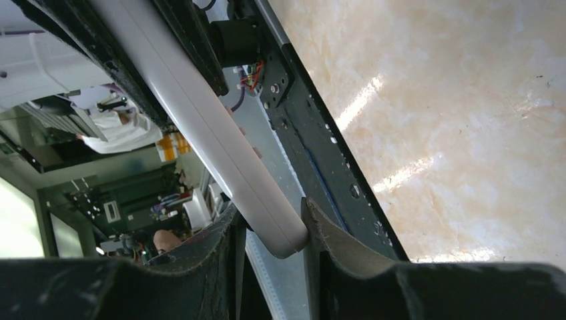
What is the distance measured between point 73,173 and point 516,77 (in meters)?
5.358

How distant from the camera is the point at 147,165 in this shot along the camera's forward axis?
4.802 m

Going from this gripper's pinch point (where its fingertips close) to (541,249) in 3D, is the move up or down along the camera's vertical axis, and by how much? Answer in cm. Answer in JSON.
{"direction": "down", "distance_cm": 3.6}

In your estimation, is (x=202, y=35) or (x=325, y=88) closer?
(x=202, y=35)

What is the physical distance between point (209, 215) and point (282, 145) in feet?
2.172

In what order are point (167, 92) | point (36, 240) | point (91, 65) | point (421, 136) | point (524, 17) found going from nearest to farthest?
point (167, 92) < point (524, 17) < point (421, 136) < point (91, 65) < point (36, 240)

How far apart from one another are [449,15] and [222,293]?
0.221 metres

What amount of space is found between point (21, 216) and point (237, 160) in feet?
17.349

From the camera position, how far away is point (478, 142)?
0.659 ft

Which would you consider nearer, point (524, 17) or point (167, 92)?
point (167, 92)

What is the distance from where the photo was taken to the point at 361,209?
0.332m

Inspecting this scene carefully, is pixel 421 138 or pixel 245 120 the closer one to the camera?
pixel 421 138

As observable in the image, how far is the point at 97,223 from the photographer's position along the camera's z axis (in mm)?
4587

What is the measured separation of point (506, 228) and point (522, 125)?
75 mm

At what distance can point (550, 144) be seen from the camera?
6.54 inches

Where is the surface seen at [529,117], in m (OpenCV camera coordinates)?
(0.148, -0.027, 0.171)

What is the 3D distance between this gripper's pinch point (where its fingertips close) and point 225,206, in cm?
69.7

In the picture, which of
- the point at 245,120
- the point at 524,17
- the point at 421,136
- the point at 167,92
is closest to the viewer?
the point at 167,92

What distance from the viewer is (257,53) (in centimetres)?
41.2

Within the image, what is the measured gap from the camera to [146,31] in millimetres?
82

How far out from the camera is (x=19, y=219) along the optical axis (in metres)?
3.860

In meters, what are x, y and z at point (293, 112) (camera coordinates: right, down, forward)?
(0.014, -0.069, 0.400)

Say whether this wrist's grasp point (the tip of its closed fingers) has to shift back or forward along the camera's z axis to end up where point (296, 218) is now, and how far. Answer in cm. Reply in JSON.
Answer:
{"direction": "back", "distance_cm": 4.8}

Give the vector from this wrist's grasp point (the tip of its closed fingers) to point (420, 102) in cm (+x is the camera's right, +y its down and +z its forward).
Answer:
(11.5, -6.8, 8.2)

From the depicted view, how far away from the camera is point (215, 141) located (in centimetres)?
9.1

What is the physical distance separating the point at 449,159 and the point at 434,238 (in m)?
0.078

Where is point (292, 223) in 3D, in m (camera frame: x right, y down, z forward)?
(0.003, 0.021, 0.099)
